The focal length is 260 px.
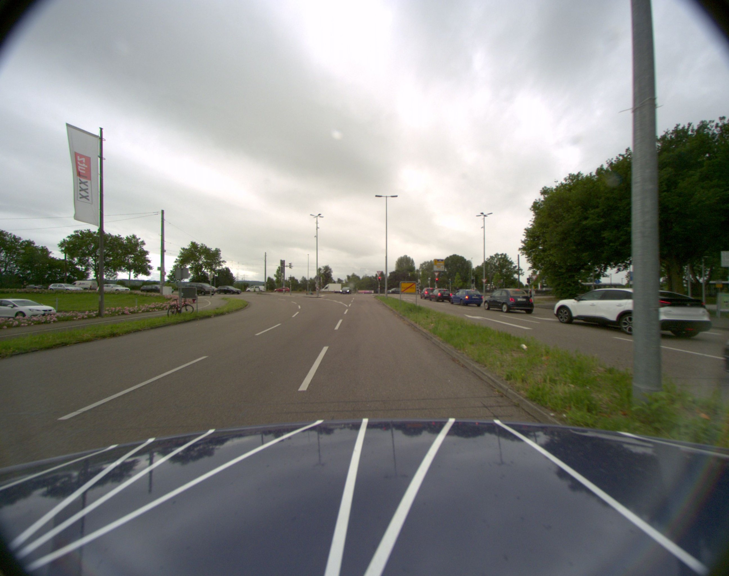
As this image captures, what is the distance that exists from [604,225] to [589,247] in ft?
17.0

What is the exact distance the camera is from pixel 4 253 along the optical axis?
2768 inches

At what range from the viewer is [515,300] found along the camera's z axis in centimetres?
1503

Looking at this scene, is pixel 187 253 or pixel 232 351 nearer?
pixel 232 351

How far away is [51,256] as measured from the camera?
74.6 meters

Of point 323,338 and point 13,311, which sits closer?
point 323,338

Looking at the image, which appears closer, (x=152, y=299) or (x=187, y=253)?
(x=152, y=299)

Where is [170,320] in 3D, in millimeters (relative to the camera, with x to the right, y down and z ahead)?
(-10364, 1544, 13533)

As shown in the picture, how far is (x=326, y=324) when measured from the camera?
1213cm

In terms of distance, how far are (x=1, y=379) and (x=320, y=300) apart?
25821 millimetres

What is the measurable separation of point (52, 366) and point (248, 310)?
14601 mm

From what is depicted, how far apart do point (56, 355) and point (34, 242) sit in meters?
115

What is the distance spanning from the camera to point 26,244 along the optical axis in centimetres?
7471

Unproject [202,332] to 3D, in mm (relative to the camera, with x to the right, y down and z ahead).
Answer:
(-6951, 1775, 10915)

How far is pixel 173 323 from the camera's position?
1305cm

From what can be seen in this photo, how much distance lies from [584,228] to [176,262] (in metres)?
89.5

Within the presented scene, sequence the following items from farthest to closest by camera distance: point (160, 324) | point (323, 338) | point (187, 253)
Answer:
point (187, 253) > point (160, 324) > point (323, 338)

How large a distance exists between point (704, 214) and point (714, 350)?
11707 millimetres

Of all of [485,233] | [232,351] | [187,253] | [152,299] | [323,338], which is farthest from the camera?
[187,253]

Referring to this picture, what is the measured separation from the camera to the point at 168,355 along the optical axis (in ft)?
23.2

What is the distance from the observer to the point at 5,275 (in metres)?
73.0

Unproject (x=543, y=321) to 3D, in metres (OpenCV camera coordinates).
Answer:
(8.52, 1.46, 12.28)

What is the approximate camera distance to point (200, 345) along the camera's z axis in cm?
823
